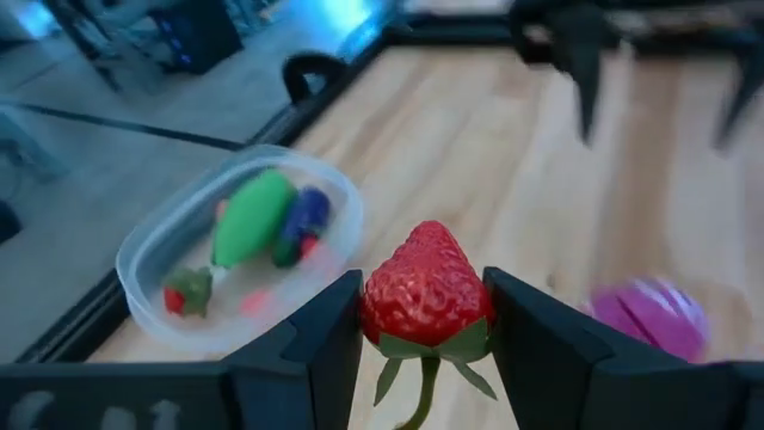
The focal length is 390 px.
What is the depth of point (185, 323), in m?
0.28
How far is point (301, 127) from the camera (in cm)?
45.1
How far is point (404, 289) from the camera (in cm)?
8.5
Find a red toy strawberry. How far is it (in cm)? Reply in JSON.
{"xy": [427, 315], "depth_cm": 8.2}
